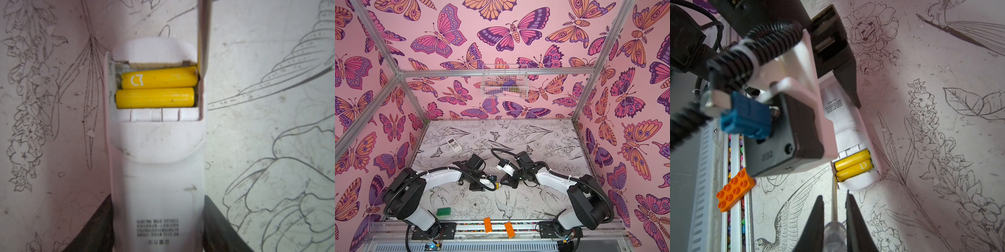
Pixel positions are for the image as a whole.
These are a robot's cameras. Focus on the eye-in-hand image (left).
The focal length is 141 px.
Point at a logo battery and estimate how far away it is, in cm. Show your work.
Location: (159, 79)
Opposite edges: (121, 83), (197, 75)
Size in the image = sqrt((197 - 121)^2 + (83 - 75)^2) = 76 px
Real size: about 4.2 cm
Distance = focal length * real size / size in the image = 141 * 4.2 / 76 = 7.8 cm
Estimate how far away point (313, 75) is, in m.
0.09
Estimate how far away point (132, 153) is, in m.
0.08
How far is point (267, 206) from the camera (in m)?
0.09
